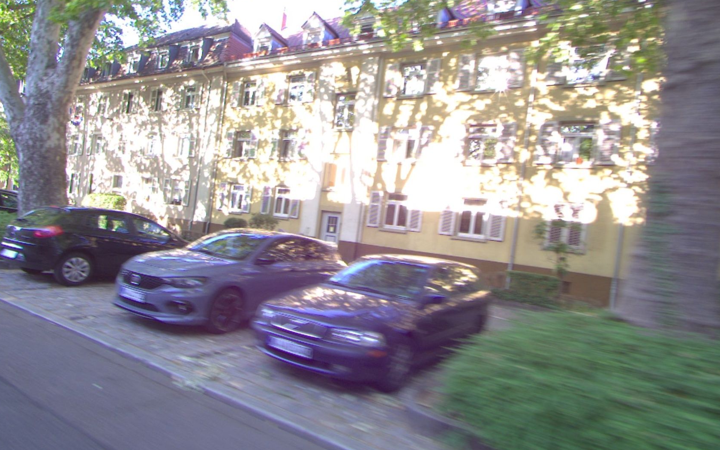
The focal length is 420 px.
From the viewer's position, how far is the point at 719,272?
157 inches

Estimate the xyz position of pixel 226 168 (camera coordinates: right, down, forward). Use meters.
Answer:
(-7.85, -3.17, 24.80)

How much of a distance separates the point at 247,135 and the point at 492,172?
14.6 m

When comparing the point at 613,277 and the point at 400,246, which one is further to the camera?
the point at 400,246

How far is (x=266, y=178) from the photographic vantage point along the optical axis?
23129 mm

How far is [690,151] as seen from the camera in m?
4.12

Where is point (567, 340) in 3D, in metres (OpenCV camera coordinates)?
(1.95, 1.05, 3.97)

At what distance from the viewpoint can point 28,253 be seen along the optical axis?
738cm

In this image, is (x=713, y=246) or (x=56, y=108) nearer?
(x=713, y=246)

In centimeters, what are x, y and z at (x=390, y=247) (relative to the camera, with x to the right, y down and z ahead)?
(136, 99, 1894)

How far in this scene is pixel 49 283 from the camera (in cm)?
790

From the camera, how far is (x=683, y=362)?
3.42 meters

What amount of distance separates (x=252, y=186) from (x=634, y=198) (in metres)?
17.8

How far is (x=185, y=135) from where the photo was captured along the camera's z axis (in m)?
26.8

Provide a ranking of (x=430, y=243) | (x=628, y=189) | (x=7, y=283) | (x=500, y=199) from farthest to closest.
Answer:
1. (x=430, y=243)
2. (x=500, y=199)
3. (x=628, y=189)
4. (x=7, y=283)

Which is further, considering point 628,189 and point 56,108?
point 628,189

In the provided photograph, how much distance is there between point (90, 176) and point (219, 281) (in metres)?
32.1

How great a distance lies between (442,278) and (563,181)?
12.0 meters

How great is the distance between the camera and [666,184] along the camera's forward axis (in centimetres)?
422

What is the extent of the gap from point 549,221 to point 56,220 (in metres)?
14.9

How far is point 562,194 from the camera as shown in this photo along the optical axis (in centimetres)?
1567

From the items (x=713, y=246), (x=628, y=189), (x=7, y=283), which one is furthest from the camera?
(x=628, y=189)

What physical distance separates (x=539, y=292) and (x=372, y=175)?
31.9 ft
